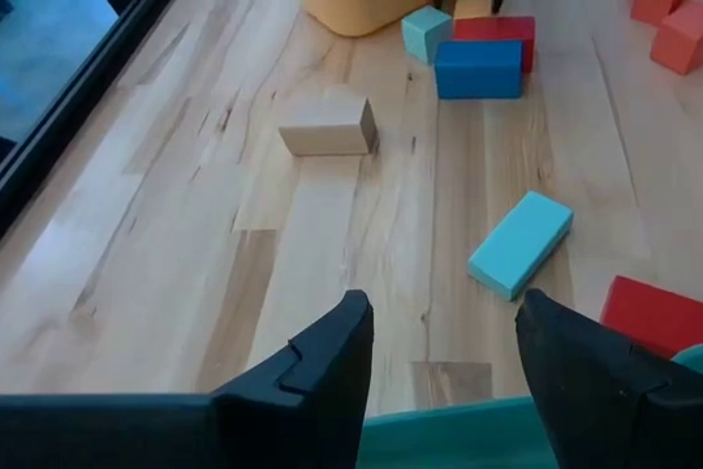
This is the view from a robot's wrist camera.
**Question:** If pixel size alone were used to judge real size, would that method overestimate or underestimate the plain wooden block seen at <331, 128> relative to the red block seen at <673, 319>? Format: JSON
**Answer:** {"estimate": "underestimate"}

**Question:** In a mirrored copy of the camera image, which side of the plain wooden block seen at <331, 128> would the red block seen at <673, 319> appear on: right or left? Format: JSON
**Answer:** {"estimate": "left"}

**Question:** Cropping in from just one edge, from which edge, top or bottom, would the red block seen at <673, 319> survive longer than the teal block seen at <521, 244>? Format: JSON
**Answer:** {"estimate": "top"}

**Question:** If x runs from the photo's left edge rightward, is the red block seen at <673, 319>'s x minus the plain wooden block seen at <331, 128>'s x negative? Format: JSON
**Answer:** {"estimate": "no"}

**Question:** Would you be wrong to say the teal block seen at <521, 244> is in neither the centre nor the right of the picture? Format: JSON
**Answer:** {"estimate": "yes"}

